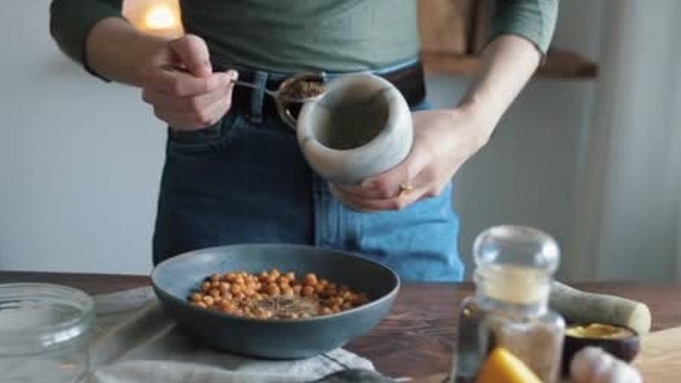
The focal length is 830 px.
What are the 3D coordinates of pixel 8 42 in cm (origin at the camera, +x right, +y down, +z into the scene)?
(-101, -46, 249)

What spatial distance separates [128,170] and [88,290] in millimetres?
1635

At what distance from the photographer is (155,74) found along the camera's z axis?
0.91m

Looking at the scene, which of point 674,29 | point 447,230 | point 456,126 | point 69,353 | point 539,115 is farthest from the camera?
point 539,115

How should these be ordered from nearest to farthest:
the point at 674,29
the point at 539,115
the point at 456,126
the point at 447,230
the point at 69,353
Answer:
1. the point at 69,353
2. the point at 456,126
3. the point at 447,230
4. the point at 674,29
5. the point at 539,115

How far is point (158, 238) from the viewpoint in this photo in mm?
1158

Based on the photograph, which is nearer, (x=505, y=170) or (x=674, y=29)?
(x=674, y=29)

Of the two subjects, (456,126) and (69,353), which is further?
(456,126)

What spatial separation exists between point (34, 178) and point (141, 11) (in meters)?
0.65

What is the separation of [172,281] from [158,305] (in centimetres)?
4

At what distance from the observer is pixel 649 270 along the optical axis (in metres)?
2.11

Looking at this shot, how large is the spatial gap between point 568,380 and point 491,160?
186cm

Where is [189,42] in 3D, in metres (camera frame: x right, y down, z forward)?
(-0.16, -0.16, 0.87)

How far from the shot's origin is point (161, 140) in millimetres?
2607

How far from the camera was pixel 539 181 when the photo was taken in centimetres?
254

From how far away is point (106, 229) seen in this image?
262cm

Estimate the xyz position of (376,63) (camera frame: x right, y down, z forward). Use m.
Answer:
(0.05, -0.17, 1.13)

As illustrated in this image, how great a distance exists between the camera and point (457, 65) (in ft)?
7.65

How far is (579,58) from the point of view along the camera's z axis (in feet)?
7.55

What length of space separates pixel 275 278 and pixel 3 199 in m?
1.93

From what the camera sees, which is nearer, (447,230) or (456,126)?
(456,126)

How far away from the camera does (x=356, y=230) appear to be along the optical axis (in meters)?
1.08

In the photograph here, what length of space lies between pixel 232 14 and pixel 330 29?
5.2 inches
